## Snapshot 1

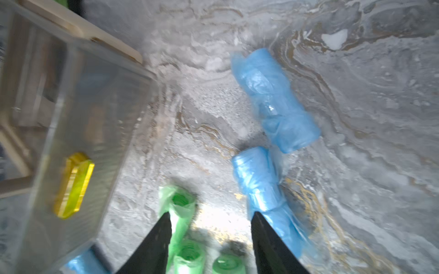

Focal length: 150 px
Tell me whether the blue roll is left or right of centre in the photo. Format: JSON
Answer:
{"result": "right"}
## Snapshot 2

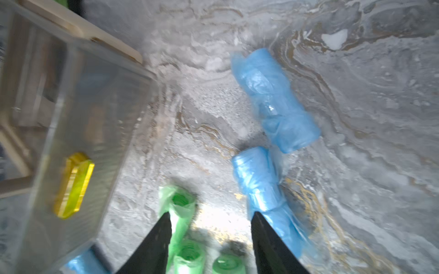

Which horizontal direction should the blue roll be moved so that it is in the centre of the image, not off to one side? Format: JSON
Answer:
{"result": "left"}
